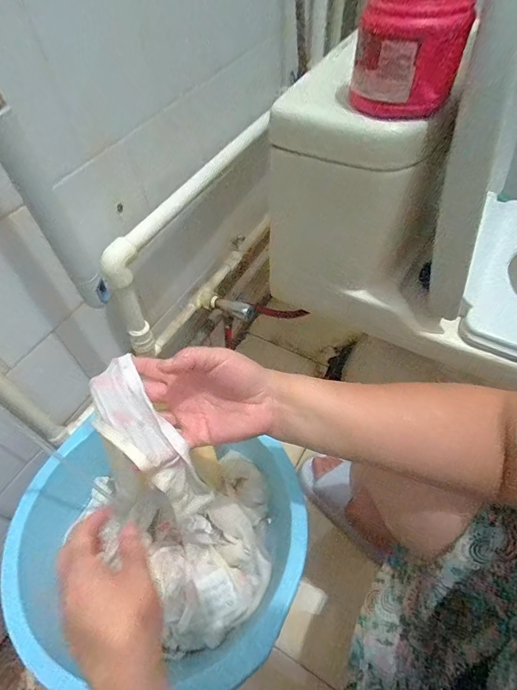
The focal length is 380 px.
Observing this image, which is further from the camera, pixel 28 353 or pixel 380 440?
pixel 28 353

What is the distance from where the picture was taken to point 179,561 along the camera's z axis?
0.451m

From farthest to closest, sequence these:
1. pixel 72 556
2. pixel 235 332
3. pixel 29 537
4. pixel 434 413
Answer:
pixel 235 332
pixel 29 537
pixel 434 413
pixel 72 556

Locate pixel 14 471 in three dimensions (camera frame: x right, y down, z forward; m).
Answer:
(-0.348, 0.183, 0.510)

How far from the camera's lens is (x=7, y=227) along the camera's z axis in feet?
1.329

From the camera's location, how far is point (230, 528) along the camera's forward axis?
48.6 cm

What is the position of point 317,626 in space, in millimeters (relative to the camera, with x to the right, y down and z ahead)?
(110, 531, 668)

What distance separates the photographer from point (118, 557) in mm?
278

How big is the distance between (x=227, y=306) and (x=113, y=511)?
0.394 m

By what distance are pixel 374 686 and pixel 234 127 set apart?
962mm

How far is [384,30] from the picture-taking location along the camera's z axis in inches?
14.10

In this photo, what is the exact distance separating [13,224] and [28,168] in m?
0.094

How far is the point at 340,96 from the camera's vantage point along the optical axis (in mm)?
457

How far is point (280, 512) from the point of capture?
0.505 meters

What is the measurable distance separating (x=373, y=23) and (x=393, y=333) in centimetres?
35.6

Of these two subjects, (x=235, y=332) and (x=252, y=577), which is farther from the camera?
(x=235, y=332)

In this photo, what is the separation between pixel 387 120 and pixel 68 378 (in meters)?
0.515

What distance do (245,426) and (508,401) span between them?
0.221 meters

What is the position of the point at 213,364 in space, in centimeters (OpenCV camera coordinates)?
(-3.8, 1.8, 30.7)

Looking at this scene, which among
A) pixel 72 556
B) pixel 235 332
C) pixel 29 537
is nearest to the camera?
pixel 72 556

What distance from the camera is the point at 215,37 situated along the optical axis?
2.475 feet

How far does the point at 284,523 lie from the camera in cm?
49.9
